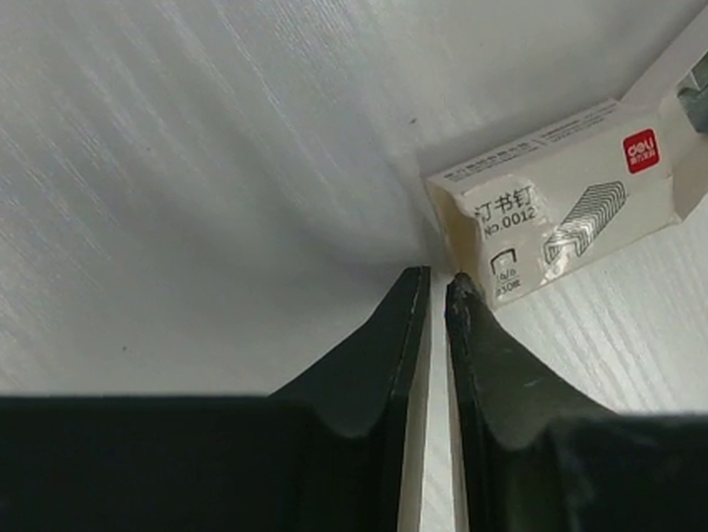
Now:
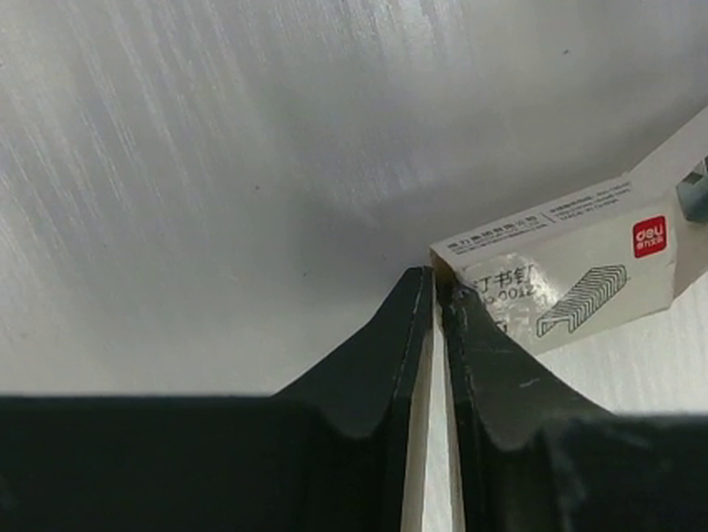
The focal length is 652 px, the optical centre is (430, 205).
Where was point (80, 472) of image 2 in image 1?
on the gripper
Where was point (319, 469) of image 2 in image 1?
on the gripper
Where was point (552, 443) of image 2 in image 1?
on the gripper
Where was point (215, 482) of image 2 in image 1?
on the gripper
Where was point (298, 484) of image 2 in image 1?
on the gripper
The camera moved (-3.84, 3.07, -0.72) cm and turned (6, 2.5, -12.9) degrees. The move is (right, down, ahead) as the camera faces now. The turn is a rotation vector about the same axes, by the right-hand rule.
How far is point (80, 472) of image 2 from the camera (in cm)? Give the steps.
In image 1: it moves with the camera, so can't triangulate
Estimated depth ≈ 3.2 cm
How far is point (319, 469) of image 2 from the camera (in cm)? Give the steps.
In image 1: it moves with the camera, so can't triangulate
Estimated depth ≈ 4.1 cm
